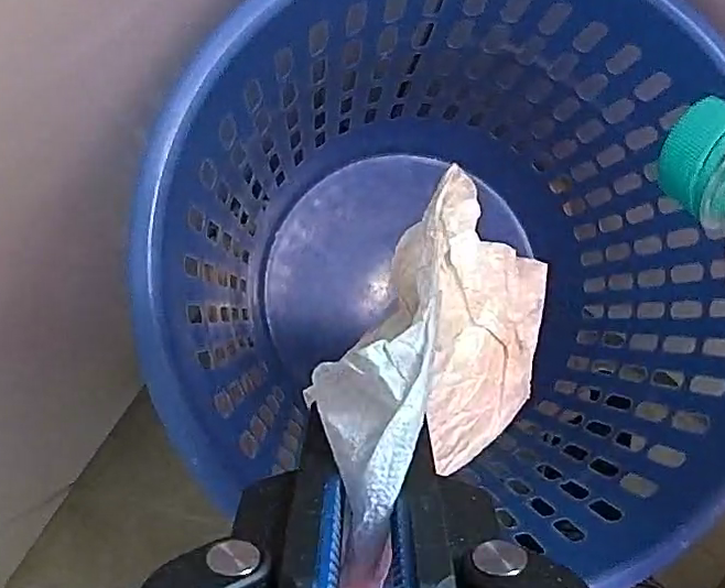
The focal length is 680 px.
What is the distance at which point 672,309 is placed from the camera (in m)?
0.313

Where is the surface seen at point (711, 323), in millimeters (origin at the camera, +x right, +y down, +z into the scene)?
(166, 15, 295)

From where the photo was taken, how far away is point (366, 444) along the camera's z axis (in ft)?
0.358

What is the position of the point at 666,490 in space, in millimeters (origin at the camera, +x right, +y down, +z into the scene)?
(139, 92, 283)

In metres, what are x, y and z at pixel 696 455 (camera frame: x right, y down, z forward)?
(0.155, 0.076, 0.283)

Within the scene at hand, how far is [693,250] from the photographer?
0.301 metres

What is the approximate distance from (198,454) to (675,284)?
235 mm

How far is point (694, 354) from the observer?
30.1 centimetres

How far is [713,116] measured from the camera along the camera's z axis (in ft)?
0.717

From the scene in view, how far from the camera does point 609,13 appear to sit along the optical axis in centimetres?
26.0

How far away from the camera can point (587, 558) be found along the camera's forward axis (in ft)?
0.887

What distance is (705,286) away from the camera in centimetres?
29.7

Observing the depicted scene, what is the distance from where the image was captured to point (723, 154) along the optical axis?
0.694 feet
